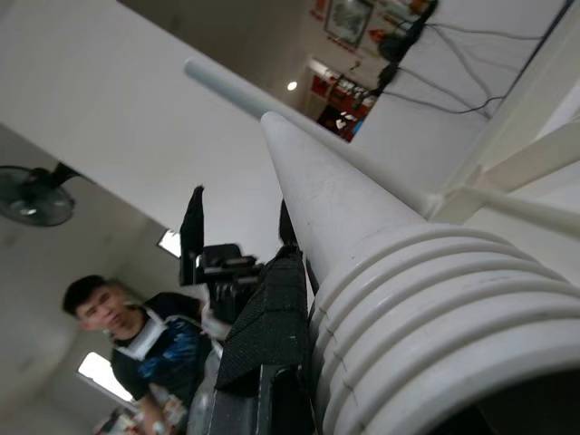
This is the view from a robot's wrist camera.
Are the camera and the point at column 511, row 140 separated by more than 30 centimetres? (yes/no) yes
